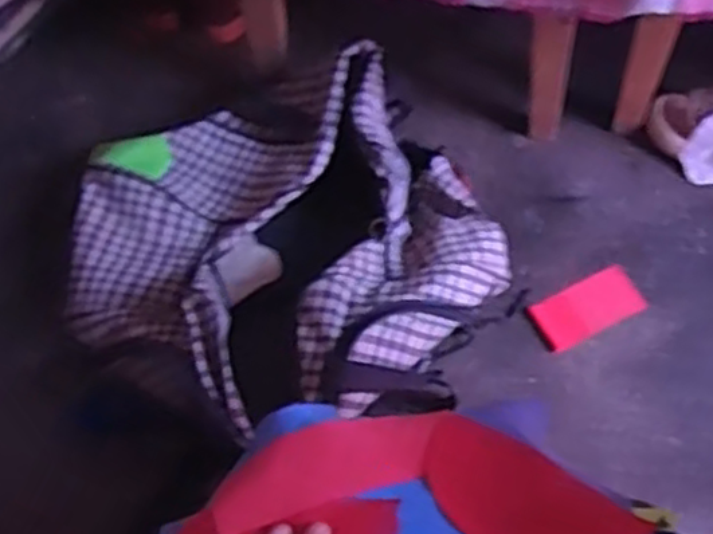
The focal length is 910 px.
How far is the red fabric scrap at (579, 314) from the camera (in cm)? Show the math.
Opposite edges: (538, 333), (633, 283)
Actual size ≈ 11.9 cm
Size in pixels = √((633 - 538)² + (333 - 283)²) = 107 px
Distance = focal length × actual size / size in pixels = 910 × 11.9 / 107 = 101.2 cm
